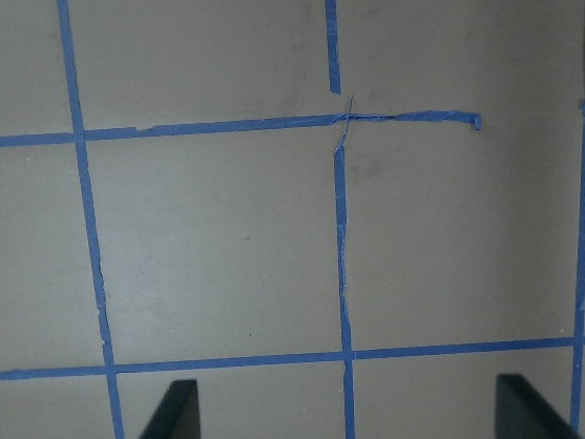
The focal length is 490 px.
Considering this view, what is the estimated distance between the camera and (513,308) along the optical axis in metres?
0.495

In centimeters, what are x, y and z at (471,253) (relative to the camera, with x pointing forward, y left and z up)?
(48.5, -17.9, -3.4)

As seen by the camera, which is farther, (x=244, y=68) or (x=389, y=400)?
(x=389, y=400)

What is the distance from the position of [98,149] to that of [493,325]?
43.2cm

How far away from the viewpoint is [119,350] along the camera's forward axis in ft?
1.680

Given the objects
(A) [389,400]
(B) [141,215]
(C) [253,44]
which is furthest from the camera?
(A) [389,400]

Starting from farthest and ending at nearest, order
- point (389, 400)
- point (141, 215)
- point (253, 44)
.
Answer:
point (389, 400), point (141, 215), point (253, 44)

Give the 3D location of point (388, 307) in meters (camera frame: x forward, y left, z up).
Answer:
(0.497, -0.098, -0.090)

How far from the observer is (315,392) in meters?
0.516

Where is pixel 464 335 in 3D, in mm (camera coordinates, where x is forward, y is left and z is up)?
(501, -178, -120)

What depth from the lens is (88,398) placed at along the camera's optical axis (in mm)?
523

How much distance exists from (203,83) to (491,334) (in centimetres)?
38.3

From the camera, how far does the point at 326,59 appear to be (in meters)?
0.454

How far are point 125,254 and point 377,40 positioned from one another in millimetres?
321

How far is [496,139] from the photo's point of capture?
463 mm

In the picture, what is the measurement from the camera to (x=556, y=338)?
500 millimetres

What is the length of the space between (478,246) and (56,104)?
0.432 m

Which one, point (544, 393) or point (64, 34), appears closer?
point (64, 34)

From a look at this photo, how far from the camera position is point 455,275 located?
48.9 cm

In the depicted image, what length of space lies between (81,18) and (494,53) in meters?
0.385

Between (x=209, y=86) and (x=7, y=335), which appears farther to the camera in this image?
(x=7, y=335)

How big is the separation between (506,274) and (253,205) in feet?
0.868

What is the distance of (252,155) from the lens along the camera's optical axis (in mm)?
472
